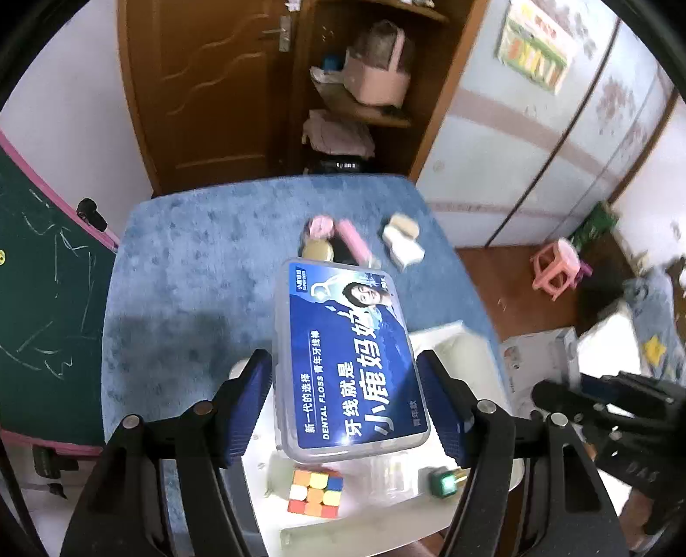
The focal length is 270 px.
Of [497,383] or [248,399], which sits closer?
[248,399]

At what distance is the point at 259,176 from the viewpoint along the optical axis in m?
1.40

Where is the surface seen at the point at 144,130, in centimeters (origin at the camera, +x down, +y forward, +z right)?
(-75.1, 89.4, -98.9)

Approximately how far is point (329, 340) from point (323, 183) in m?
0.47

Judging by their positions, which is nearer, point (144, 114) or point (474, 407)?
point (474, 407)

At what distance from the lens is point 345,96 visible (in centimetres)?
78.3

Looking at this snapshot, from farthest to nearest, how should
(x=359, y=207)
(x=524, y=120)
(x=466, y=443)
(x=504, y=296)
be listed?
1. (x=504, y=296)
2. (x=524, y=120)
3. (x=359, y=207)
4. (x=466, y=443)

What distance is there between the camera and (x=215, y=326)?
1.101 feet

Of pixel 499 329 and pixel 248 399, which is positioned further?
pixel 499 329

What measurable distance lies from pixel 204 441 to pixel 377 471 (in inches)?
11.68

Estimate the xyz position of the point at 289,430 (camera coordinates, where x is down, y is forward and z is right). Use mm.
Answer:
(57, 87, -20)

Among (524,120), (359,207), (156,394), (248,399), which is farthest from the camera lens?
(524,120)

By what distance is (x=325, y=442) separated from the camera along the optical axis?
8.6 centimetres

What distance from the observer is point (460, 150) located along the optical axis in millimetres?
814

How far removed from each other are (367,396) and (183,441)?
7.2 cm

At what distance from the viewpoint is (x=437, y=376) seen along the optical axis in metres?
0.10

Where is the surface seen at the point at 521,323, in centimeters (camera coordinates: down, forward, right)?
(24.5, 122.9, 99.4)

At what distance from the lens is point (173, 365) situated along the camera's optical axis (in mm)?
293

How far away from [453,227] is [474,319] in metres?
0.94

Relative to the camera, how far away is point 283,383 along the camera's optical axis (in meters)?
0.10

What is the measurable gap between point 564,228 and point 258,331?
87.83 inches

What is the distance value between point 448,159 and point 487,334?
70.1 cm

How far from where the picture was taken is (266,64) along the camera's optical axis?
2.817ft
